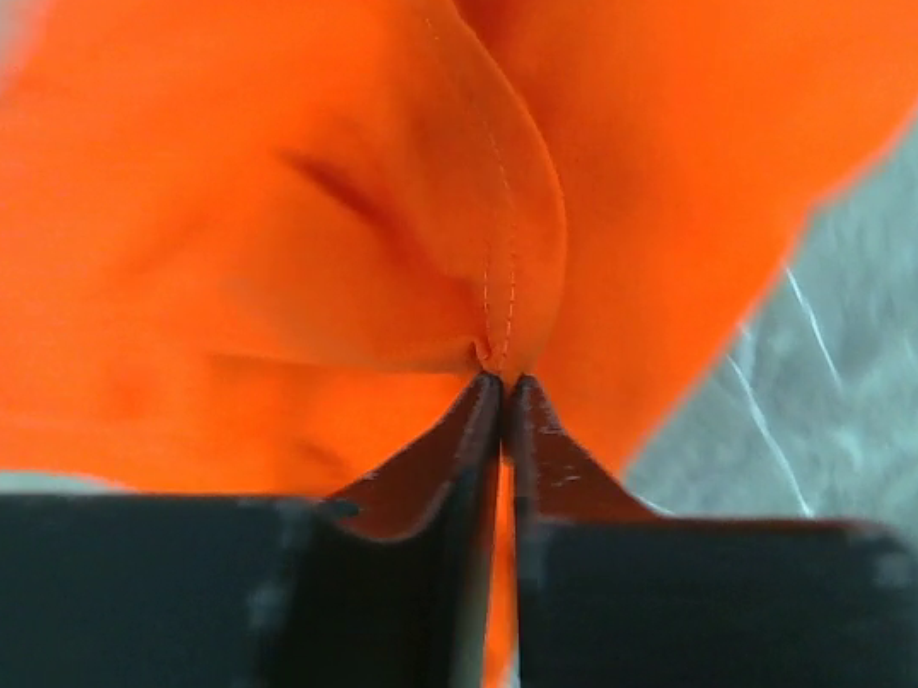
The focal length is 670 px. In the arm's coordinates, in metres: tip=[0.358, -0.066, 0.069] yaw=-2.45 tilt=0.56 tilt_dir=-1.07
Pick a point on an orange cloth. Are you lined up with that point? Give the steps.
Orange cloth: at (338, 152)
Spot straight below the gripper: (500, 341)
Error right in the image ≈ -0.042 m
Error up in the image ≈ 0.046 m
Image right, in the arm's axes = (cos(yaw), sin(yaw)) = (cos(-2.45), sin(-2.45)) = (-0.770, -0.638)
Image up, in the arm's axes = (-sin(yaw), cos(yaw)) = (0.638, -0.770)
Move = error right · image right + error up · image up = -0.042 · (-0.770, -0.638) + 0.046 · (0.638, -0.770) = (0.062, -0.009) m
New position = tip + move = (0.358, -0.066) + (0.062, -0.009) = (0.420, -0.075) m
Distance to move = √(0.062² + (-0.009)²) = 0.063 m
Lined up (within 0.02 m)? 0.063 ≥ 0.02, so no
